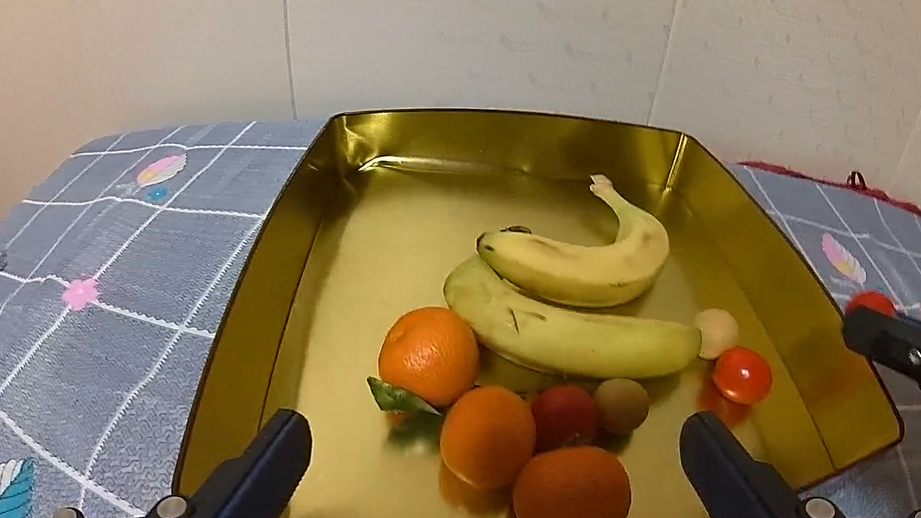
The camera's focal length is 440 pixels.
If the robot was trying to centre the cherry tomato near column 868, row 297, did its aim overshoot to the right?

no

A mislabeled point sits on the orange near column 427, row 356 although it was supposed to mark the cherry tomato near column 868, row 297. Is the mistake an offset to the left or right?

left

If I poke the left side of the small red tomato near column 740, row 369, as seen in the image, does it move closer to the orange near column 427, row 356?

no

